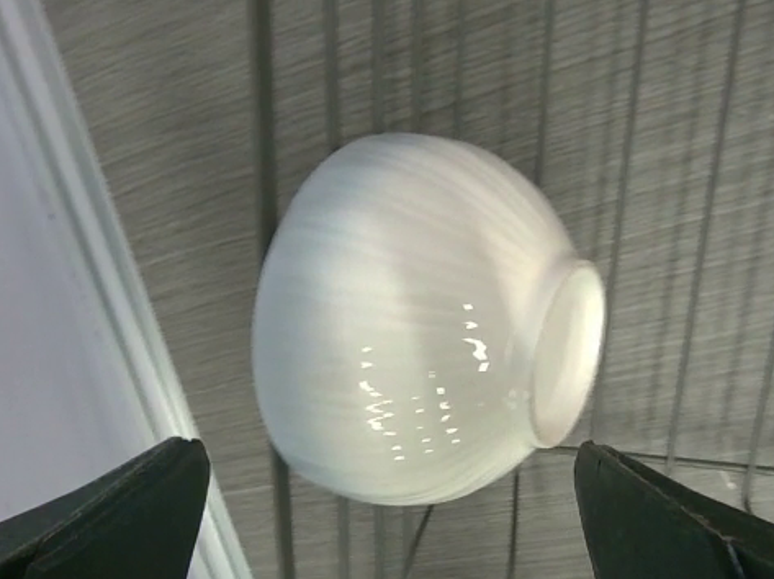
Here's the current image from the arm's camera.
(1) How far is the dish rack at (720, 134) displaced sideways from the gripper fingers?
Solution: 122 millimetres to the right.
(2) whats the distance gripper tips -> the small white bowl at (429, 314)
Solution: About 34 millimetres.
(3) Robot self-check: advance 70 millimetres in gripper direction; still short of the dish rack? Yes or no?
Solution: Yes.
